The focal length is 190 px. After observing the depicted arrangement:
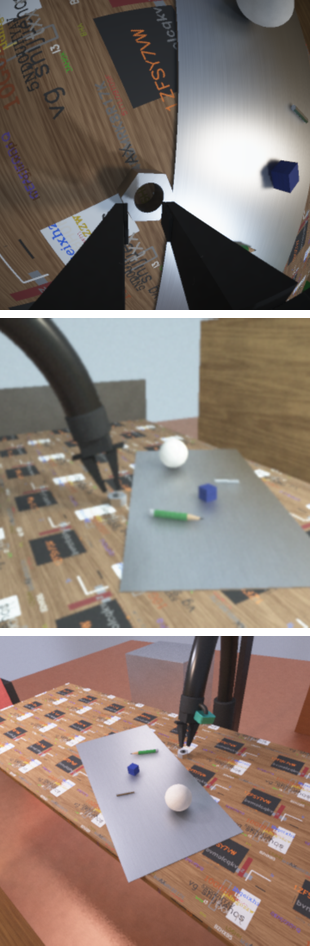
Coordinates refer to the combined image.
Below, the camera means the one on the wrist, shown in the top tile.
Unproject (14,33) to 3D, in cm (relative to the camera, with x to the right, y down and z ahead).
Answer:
(-9.6, -8.8, 8.6)

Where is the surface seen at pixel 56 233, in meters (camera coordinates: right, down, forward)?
(-0.069, 0.057, 0.114)

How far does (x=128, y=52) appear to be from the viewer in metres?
0.120

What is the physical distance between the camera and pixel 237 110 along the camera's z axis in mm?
160

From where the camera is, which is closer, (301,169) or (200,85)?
(200,85)

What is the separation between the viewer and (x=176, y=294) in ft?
0.526

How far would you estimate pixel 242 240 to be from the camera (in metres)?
0.186

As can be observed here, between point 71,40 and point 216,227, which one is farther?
point 216,227

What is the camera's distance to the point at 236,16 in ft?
0.511

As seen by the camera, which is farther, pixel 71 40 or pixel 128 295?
pixel 128 295

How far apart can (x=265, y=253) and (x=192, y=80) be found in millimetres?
249

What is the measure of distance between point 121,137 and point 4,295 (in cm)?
18.0

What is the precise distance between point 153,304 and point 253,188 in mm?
160

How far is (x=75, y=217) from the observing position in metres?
0.118

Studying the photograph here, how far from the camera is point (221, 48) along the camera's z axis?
14.9cm

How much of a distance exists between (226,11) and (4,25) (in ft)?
0.674

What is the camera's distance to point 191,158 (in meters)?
0.145
